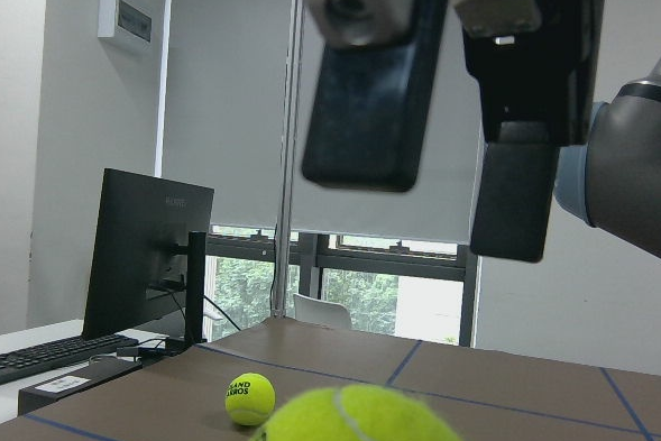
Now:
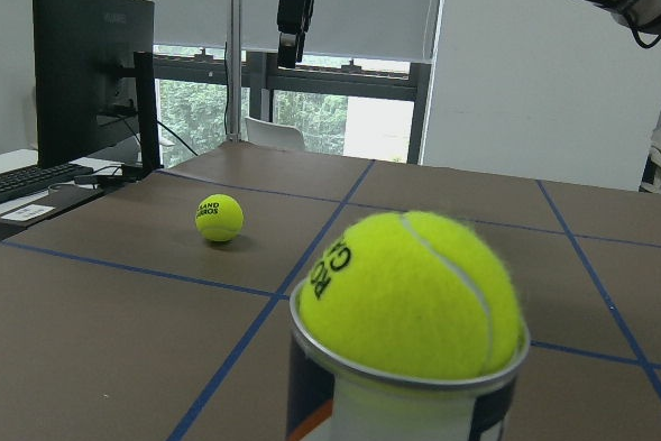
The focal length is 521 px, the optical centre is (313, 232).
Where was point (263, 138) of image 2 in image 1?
[308, 315]
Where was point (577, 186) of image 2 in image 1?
[648, 376]
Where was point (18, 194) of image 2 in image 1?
[60, 364]
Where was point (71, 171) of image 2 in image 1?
[116, 342]
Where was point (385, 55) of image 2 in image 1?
[432, 237]
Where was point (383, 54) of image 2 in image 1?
[430, 236]
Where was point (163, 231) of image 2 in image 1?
[191, 411]
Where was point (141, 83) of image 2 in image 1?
[192, 260]
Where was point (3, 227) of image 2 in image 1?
[35, 398]
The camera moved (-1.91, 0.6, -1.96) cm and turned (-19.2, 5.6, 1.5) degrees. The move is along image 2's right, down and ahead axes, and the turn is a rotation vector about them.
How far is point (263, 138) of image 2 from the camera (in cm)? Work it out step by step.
In image 1: (308, 315)
Lens distortion: small
Corrected for the turn = (308, 315) rotated by (19.2, -5.6, -1.5) degrees = (256, 139)
Parallax in x = 256 − 263 = -7 px, too small to triangulate
Depth ≈ 219.4 cm
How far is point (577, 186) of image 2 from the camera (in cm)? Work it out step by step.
In image 1: (648, 376)
Lens distortion: small
Corrected for the turn = (648, 376) rotated by (19.2, -5.6, -1.5) degrees = (572, 188)
Parallax in x = 572 − 577 = -5 px, too small to triangulate
Depth ≈ 122.1 cm
